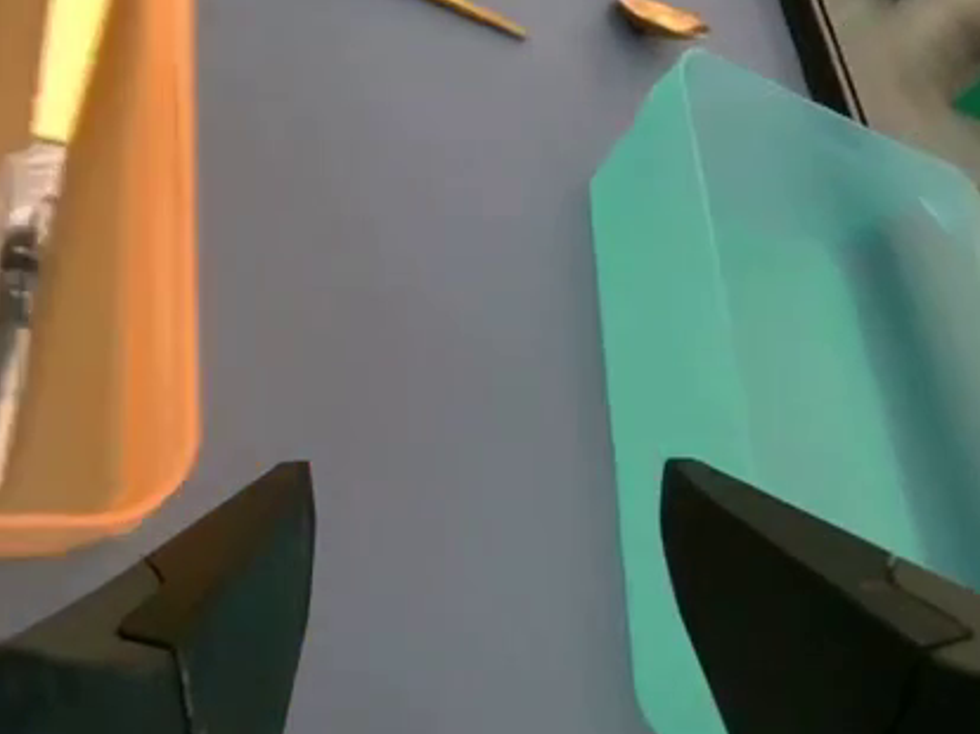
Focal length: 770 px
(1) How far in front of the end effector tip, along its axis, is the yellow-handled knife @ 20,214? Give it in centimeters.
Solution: Approx. 12.3 centimeters
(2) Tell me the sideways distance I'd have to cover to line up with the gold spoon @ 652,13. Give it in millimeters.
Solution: Right: 116 millimeters
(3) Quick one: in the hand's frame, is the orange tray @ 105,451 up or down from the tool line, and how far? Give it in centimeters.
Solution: Down: 3.6 centimeters
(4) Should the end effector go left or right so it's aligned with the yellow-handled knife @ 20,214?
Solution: Left
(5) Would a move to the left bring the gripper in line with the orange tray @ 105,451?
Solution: Yes
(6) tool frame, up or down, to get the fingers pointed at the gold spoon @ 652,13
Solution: Up
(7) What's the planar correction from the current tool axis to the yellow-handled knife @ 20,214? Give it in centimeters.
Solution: Left: 12.0 centimeters, up: 2.3 centimeters
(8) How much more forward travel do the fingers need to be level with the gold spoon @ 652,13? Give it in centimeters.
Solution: Approx. 34.5 centimeters
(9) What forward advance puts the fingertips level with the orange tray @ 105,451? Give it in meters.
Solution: Approx. 0.092 meters
